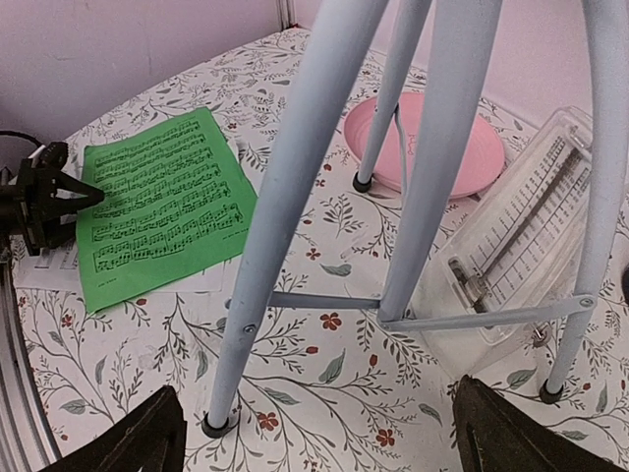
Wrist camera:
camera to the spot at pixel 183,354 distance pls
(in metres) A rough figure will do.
0.26
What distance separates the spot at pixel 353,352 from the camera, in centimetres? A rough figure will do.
25
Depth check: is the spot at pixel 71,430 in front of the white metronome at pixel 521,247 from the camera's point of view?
No
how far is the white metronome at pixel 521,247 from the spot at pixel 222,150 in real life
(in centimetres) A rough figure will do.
36
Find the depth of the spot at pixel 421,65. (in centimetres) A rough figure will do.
54
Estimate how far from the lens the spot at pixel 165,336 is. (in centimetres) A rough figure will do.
27
